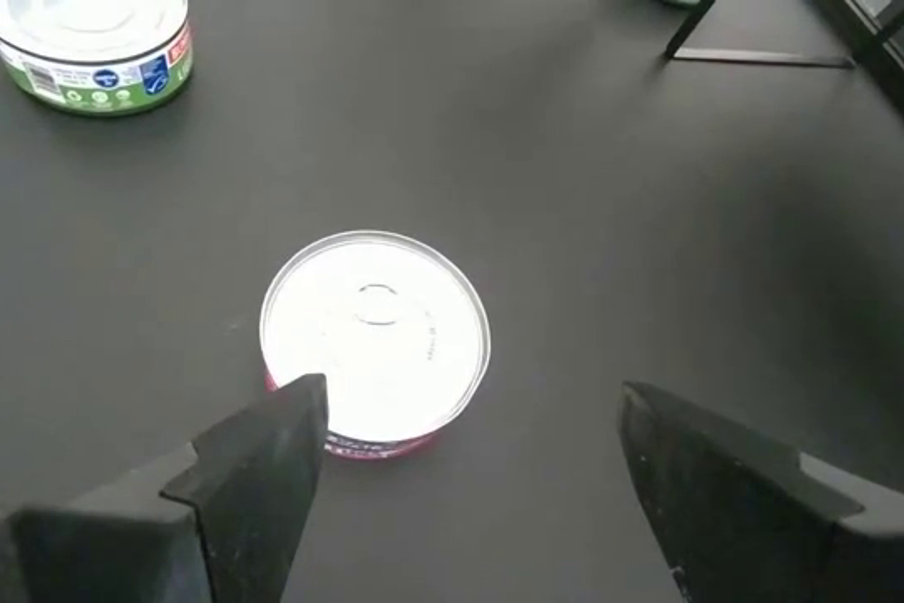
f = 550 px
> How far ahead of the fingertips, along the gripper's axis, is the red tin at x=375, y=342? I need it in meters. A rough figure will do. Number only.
0.09
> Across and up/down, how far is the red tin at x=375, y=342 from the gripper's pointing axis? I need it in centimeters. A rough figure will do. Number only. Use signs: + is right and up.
-3, -3
